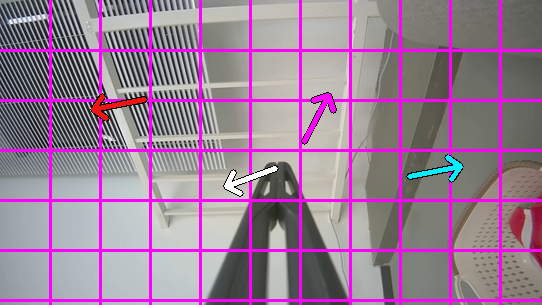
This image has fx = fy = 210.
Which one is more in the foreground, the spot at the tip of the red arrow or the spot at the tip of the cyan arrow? The spot at the tip of the cyan arrow
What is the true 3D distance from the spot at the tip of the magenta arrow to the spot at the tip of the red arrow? Approx. 1078 millimetres
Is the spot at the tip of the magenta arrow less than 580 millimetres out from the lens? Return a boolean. False
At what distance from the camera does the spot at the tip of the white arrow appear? Approx. 1051 millimetres
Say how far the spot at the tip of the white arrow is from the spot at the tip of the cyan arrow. Approx. 905 millimetres
